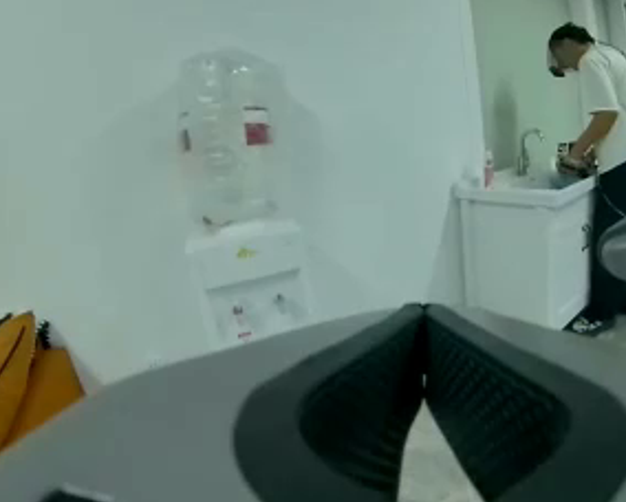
farther object (the person | the spot at (549, 3)): The spot at (549, 3).
